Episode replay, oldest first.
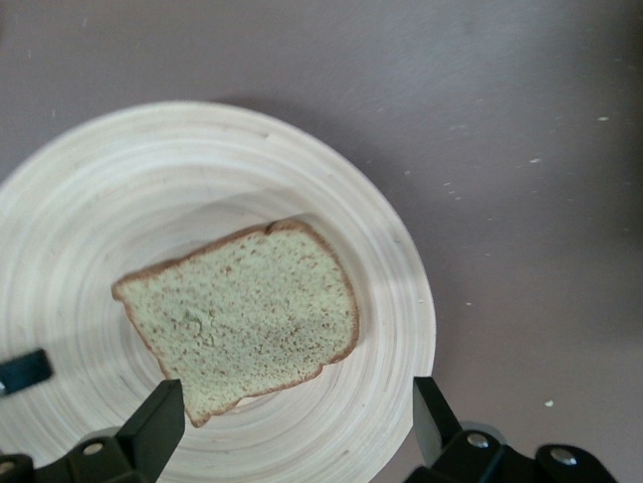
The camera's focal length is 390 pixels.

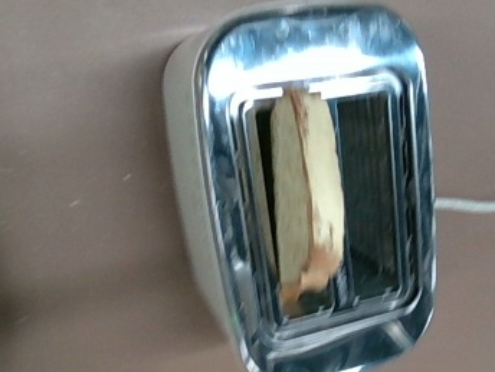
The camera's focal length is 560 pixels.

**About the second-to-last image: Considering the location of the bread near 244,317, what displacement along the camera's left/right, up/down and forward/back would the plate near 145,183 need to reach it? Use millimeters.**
59 to the right, 86 down, 14 forward

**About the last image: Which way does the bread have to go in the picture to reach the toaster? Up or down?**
up

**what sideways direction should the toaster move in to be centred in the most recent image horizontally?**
left

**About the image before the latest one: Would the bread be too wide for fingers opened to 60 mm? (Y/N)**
Y

